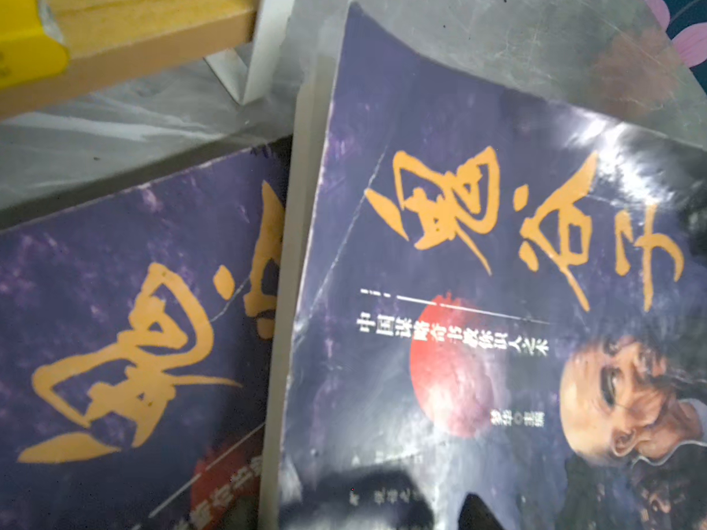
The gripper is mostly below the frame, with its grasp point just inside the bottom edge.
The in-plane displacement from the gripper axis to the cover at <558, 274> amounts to 67 millimeters to the right and 36 millimeters up.
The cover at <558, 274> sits 94 millimeters from the gripper's fingertips.
